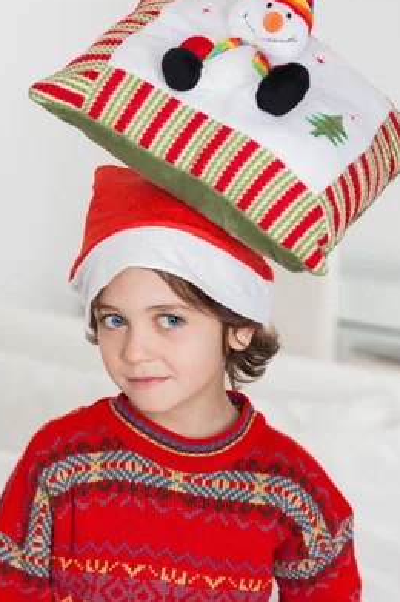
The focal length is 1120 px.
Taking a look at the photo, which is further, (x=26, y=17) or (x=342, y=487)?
(x=26, y=17)

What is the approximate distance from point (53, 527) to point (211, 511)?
0.16 meters

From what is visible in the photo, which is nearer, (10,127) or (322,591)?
(322,591)

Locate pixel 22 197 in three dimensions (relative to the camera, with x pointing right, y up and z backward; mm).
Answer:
(-479, 278, -3002)

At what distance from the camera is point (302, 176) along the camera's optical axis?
973 mm

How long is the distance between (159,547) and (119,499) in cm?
6

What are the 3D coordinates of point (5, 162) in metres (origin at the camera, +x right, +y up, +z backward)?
(-0.51, 0.37, -2.94)

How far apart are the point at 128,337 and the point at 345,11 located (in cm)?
201

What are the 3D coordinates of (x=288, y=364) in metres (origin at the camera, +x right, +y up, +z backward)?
(0.16, -0.11, -1.99)

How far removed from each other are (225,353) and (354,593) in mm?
290

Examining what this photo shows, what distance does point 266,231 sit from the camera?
3.19ft

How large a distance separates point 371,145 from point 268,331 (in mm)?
302

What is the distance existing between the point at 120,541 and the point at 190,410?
0.15 m

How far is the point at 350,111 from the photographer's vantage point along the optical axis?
103 centimetres

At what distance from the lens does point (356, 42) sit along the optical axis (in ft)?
9.51

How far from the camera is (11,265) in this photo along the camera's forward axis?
118 inches

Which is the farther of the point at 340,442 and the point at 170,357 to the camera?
the point at 340,442

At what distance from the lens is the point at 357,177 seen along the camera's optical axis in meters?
1.01

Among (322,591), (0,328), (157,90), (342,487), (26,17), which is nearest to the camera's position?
(157,90)

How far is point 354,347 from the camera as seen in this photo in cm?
288

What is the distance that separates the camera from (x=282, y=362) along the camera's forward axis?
1.99 m

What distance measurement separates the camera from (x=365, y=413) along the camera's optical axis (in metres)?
1.84

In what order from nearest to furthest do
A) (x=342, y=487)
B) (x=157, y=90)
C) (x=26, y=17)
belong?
(x=157, y=90), (x=342, y=487), (x=26, y=17)
